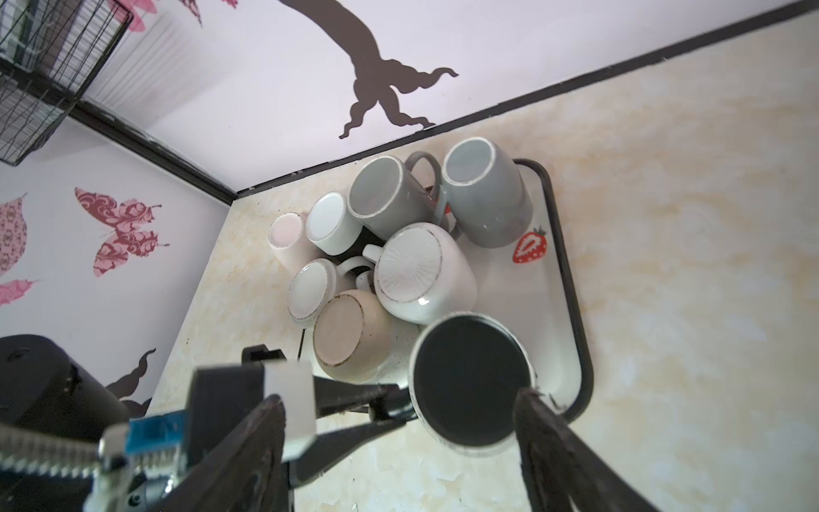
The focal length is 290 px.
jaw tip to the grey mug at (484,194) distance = 210 mm
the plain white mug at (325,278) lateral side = left
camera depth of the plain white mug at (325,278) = 344 mm
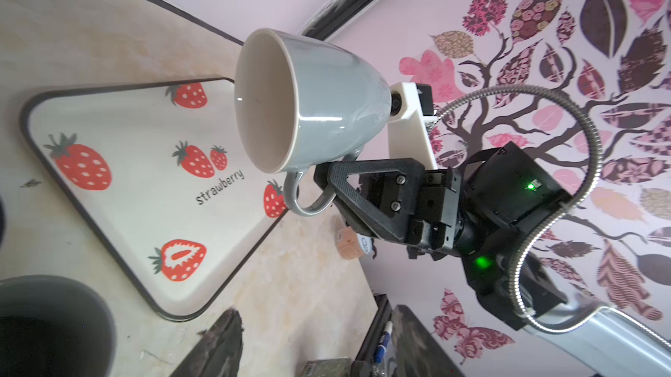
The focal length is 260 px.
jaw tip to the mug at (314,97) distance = 104 mm
